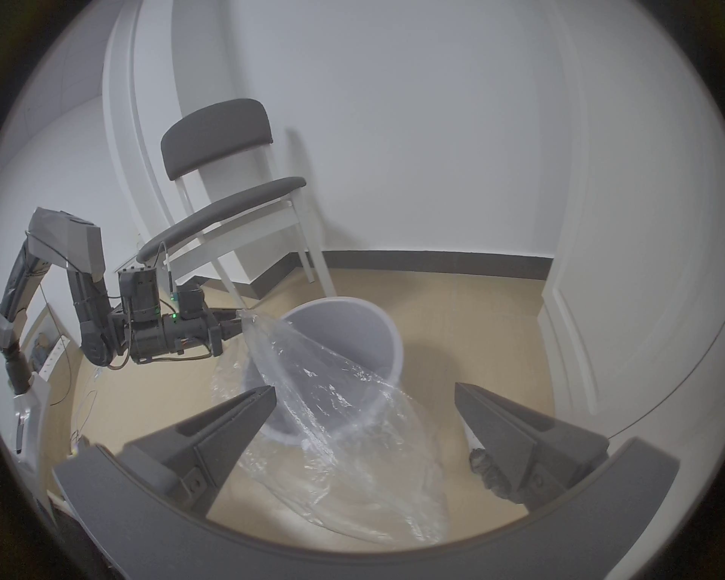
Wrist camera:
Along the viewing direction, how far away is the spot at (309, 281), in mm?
878 millimeters

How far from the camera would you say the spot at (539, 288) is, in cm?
53.6 centimeters

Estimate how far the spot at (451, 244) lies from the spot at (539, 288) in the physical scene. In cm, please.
35.7 centimeters

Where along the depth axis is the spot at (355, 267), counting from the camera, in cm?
87.6 centimeters

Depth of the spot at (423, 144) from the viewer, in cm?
48.8 centimeters

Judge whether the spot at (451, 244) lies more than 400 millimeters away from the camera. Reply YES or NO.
YES

